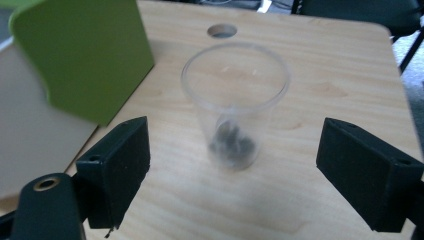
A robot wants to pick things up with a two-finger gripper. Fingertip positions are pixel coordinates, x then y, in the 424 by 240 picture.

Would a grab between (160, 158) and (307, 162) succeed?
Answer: No

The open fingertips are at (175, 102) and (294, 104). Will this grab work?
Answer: Yes

